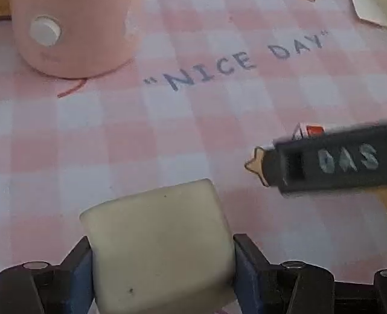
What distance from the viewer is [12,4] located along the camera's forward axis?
0.780 ft

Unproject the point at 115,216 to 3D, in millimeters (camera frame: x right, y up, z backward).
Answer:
(-25, -19, -142)

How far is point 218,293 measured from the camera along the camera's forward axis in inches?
5.34

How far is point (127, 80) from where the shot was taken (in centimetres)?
27.5

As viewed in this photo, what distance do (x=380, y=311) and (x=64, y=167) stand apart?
183 mm

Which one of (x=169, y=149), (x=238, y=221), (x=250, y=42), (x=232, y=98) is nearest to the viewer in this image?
(x=238, y=221)

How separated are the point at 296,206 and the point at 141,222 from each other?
119mm

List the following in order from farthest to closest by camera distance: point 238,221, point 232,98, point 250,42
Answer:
point 250,42, point 232,98, point 238,221

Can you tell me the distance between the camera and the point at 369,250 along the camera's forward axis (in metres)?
0.225

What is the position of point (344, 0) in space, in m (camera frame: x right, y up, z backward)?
(0.137, 0.138, -0.372)

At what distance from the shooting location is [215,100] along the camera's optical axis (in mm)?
274

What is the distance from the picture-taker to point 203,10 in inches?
12.99

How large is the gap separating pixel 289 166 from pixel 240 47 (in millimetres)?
175

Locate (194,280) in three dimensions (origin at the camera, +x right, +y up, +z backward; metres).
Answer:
(0.001, -0.036, -0.131)

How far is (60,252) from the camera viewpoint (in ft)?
0.664

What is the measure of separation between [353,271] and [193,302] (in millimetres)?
118

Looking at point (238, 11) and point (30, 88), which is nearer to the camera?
point (30, 88)

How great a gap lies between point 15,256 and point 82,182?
0.171ft

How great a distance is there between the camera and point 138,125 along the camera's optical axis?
0.834ft

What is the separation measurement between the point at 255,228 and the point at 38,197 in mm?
111

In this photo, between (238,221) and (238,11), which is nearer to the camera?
(238,221)

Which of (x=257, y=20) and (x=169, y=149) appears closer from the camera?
(x=169, y=149)

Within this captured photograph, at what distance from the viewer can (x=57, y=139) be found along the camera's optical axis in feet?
0.789
